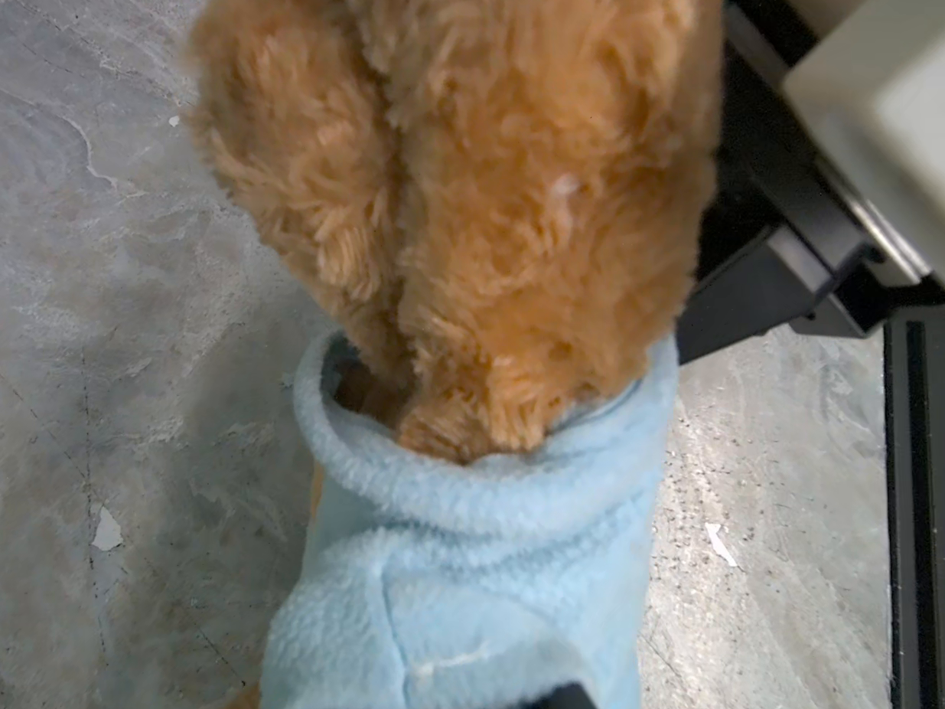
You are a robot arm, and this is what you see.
Prompt: Advancing 7cm: do the gripper fingertips pass the white scrap near (x=109, y=531)? Return a boolean.
Response: False

Prompt: Along the image's horizontal axis, which side of the white scrap near (x=109, y=531) do the jaws fall on?
Response: Right.

Prompt: From the gripper's fingertips, is the light-blue garment near (x=467, y=598) at most 4cm away in a straight line? Return a boolean.
Response: True

